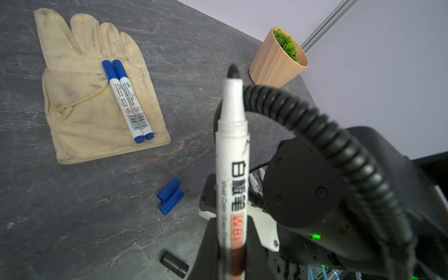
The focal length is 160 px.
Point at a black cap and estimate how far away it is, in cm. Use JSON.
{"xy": [173, 264], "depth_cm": 19.0}
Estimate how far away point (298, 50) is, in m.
0.458
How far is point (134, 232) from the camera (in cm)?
19.4
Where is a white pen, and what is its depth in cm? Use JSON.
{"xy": [232, 134], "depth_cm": 5.5}
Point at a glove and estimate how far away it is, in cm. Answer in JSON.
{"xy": [91, 134], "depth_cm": 20.8}
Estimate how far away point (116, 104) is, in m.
0.243
